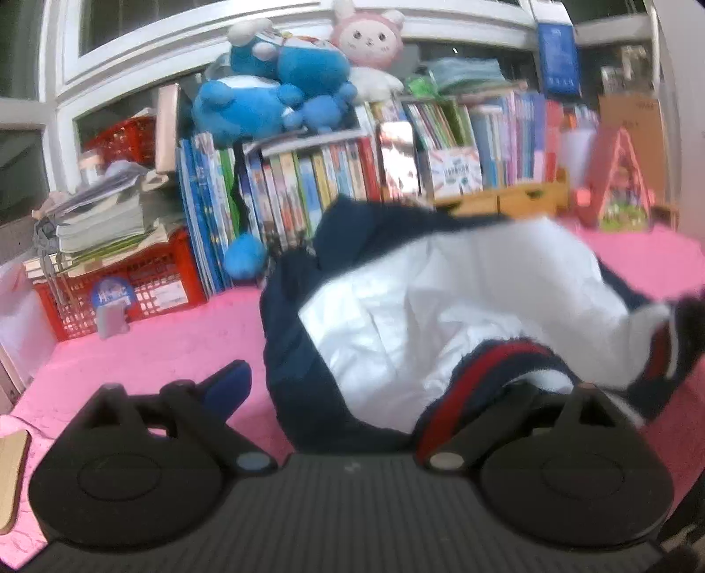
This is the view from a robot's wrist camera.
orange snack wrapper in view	no
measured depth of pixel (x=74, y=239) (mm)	406
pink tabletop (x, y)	(x=176, y=348)
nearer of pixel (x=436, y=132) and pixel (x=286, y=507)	pixel (x=286, y=507)
